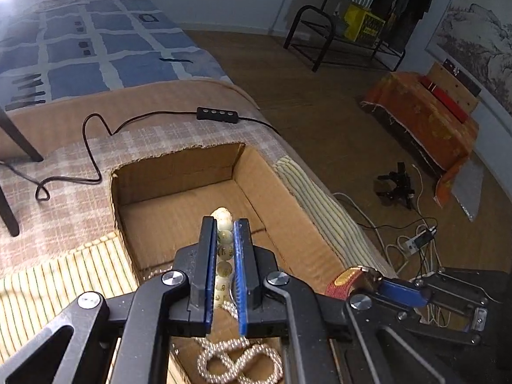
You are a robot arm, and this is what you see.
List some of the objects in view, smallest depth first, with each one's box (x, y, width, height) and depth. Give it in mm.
- yellow striped cloth: [273, 156, 123, 121], 339 mm
- black inline cable controller: [196, 107, 44, 17], 444 mm
- black tripod: [376, 162, 39, 48], 889 mm
- orange tablecloth: [362, 72, 116, 134], 1048 mm
- yellow plastic crate: [343, 4, 42, 42], 1662 mm

